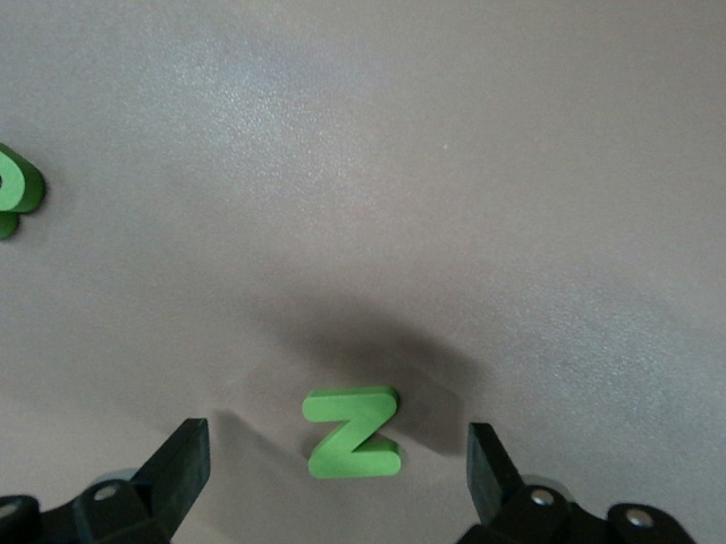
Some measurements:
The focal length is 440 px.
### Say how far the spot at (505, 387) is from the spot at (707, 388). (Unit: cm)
Approx. 6.9 centimeters

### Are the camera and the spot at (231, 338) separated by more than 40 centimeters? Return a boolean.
False

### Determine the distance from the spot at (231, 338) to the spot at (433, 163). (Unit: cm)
Approx. 9.1 centimeters

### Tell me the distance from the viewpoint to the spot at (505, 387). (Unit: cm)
Approx. 15.2 centimeters

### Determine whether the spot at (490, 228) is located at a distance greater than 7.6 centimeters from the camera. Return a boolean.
True

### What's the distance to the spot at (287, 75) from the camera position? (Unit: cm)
Approx. 14.3 centimeters

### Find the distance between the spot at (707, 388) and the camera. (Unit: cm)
Approx. 14.9 centimeters

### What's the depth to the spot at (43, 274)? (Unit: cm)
Approx. 15.4 centimeters

